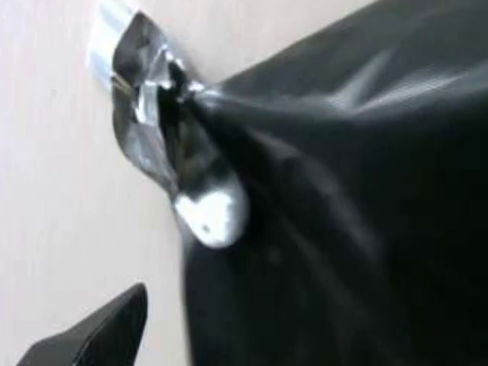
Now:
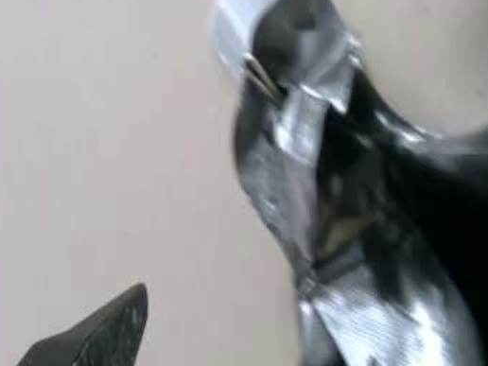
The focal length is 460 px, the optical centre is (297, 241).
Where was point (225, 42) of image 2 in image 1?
[100, 68]
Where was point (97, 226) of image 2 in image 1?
[29, 230]
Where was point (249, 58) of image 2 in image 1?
[113, 75]
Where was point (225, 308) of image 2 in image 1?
[133, 246]
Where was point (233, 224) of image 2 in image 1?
[127, 187]
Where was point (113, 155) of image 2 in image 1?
[33, 172]
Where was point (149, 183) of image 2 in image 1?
[64, 182]
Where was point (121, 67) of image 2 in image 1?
[27, 106]
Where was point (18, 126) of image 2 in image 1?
out of view
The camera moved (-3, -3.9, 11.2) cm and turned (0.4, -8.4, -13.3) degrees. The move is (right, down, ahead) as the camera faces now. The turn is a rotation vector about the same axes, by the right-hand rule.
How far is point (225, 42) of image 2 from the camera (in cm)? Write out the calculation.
Match in image 1: (100, 68)
Lens distortion: small, but non-square pixels can throw off triangulation
Estimated depth ≈ 20.1 cm
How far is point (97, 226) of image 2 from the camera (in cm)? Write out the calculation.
Match in image 1: (29, 230)
Lens distortion: small
Without the rotation = (29, 230) rotated by (-0.4, 8.4, 13.3) degrees = (121, 184)
Parallax in y = 184 − 226 = -42 px
Pixels from centre = 184 − 241 = -57 px
Depth = (focal length × move down − pixels from centre × move ahead) / parallax = (460 × (-3.9) − (-57) × 11.2) / (-42) = (-1794 − (-638.4)) / (-42) = -1155.6 / (-42) = 27.5 cm
